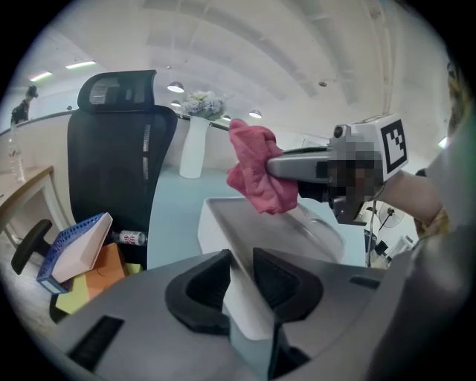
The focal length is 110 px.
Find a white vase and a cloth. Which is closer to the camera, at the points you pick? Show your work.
White vase: pixel (194, 146), depth ~ 39.6 cm
Cloth: pixel (271, 195), depth ~ 13.8 cm
Depths: 13.8 < 39.6
Closer: cloth
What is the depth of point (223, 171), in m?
0.650
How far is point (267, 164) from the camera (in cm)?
13.4
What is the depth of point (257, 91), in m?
3.253
